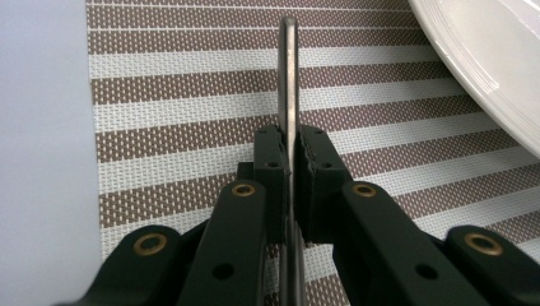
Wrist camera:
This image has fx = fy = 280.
depth of the striped mat located at (177,109)
(1) 0.11m
(2) 0.22m
(3) 0.06m
Answer:
(1) 0.11m
What's the range from the camera to the surface at (106,69)?
(1) 0.11m
(2) 0.04m
(3) 0.19m
(4) 0.06m
Answer:
(1) 0.11m
Is it more than 0.05m from the camera to the knife located at (289,82)?
(1) No
(2) Yes
Answer:
(2) Yes
Give me the depth of the surface at (420,145).
(1) 0.51m
(2) 0.13m
(3) 0.26m
Answer:
(2) 0.13m
distance camera the surface at (294,184)
(1) 0.09m
(2) 0.04m
(3) 0.06m
(4) 0.03m
Answer:
(1) 0.09m
What is the distance between the camera and the surface at (242,101)?
(1) 0.12m
(2) 0.06m
(3) 0.23m
(4) 0.03m
Answer:
(1) 0.12m
